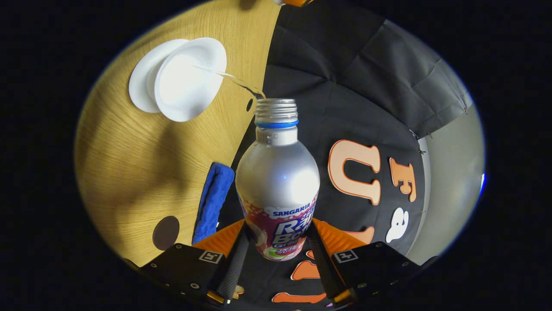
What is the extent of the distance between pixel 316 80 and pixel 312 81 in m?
0.032

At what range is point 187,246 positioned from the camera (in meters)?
0.061

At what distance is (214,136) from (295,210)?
0.848 ft

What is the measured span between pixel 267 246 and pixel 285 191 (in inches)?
3.06

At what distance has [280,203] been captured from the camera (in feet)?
0.251

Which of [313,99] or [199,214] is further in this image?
[313,99]

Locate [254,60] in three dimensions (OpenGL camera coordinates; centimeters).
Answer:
(-7.3, 35.4, -33.0)

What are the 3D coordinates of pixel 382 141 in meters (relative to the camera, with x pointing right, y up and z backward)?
(0.603, 0.116, -0.619)

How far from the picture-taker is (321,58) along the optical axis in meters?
0.495

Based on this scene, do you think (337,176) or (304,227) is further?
(337,176)

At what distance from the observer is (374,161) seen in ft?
1.796

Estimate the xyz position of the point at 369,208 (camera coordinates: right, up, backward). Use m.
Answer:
(0.393, -0.239, -0.458)

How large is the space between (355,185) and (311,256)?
357mm

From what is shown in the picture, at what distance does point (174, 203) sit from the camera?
0.153 meters

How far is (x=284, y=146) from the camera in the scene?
0.080 m

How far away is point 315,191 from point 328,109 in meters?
0.645

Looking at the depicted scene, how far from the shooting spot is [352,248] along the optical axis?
62mm

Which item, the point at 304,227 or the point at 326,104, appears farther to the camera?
the point at 326,104

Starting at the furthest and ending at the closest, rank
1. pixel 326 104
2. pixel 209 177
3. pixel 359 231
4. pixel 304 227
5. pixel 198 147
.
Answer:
pixel 326 104 > pixel 359 231 > pixel 209 177 > pixel 198 147 > pixel 304 227

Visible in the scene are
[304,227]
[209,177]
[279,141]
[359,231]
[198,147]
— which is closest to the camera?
[279,141]

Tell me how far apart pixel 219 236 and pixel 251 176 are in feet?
0.237

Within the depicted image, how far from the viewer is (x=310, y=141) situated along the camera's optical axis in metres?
0.552

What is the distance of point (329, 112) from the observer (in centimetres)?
60.8
